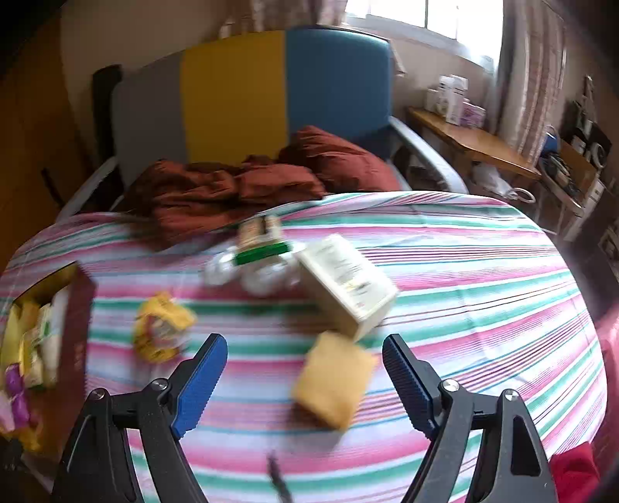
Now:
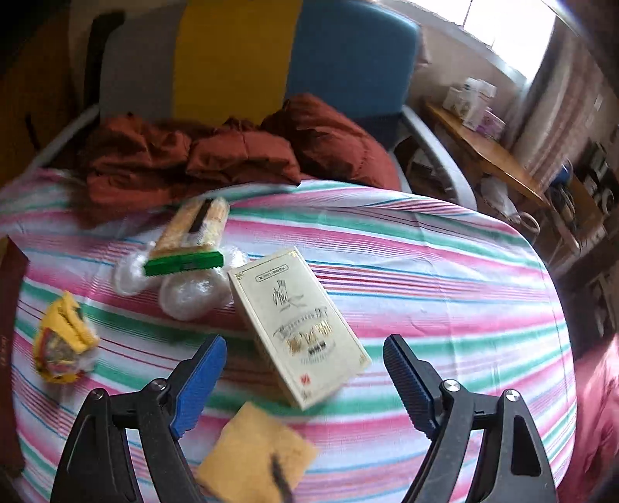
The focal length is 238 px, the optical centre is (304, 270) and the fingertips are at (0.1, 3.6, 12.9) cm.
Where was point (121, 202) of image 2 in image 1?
[191, 226]
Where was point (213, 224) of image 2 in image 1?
[275, 229]
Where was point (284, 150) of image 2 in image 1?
[307, 175]
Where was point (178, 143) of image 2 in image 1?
[224, 178]
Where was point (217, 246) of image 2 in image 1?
[284, 239]
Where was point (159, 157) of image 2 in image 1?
[213, 190]
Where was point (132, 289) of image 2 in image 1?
[223, 278]
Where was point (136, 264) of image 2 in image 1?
[225, 260]
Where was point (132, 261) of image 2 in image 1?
[221, 259]
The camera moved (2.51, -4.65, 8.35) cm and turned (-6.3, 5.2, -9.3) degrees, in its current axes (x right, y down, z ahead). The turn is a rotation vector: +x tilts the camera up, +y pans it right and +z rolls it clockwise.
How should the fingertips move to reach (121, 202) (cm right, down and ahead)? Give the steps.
Match in image 1: (191, 226)
Lens distortion: too large to triangulate
Estimated depth: about 18.5 cm
Right of the camera: about -18.9 cm
Down from the camera: about -7.0 cm
From the fingertips = (right, down, depth) - fingertips = (-18.9, -7.0, 18.5) - (0.1, 3.6, 12.9) = (-19.0, -10.6, 5.6) cm
Is that point where the fingertips would close? no
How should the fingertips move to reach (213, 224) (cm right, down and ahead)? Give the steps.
Match in image 1: (275, 229)
Lens distortion: too large to triangulate
Estimated depth: about 17.5 cm
Right of the camera: about -7.1 cm
Down from the camera: about -3.5 cm
From the fingertips = (right, down, depth) - fingertips = (-7.1, -3.5, 17.5) - (0.1, 3.6, 12.9) = (-7.2, -7.1, 4.6) cm
Is that point where the fingertips would close? no
